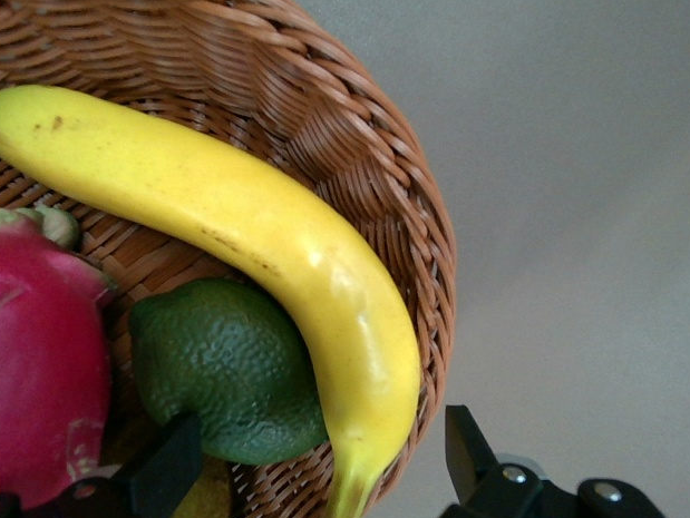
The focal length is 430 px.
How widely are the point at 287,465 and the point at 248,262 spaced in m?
0.105

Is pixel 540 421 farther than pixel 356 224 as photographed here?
Yes

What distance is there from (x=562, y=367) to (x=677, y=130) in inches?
5.63

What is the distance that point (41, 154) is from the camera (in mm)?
132

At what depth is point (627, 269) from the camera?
24.0 centimetres

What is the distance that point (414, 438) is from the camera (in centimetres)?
16.9

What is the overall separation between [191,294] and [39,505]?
6.6cm

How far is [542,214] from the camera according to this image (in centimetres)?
22.5

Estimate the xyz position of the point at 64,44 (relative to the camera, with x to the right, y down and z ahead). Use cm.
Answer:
(-9.3, -7.1, 14.3)

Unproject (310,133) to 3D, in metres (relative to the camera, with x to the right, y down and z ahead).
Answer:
(-0.013, -0.047, 0.160)

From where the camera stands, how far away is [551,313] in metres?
0.239

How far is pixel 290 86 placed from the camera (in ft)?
0.476

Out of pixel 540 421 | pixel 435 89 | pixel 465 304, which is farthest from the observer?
pixel 540 421

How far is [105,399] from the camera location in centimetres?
12.7

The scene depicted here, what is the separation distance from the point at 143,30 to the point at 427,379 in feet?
0.515

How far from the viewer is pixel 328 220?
5.62 inches

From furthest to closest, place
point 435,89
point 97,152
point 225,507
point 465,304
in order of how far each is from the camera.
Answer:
point 465,304 → point 435,89 → point 225,507 → point 97,152

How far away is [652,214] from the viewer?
235mm

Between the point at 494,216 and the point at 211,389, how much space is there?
0.526 ft

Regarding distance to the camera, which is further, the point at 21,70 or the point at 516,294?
the point at 516,294

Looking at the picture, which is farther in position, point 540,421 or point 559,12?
point 540,421

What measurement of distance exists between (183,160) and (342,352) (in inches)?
3.09

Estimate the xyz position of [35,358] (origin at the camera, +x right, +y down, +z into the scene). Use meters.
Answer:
(-0.076, 0.024, 0.107)
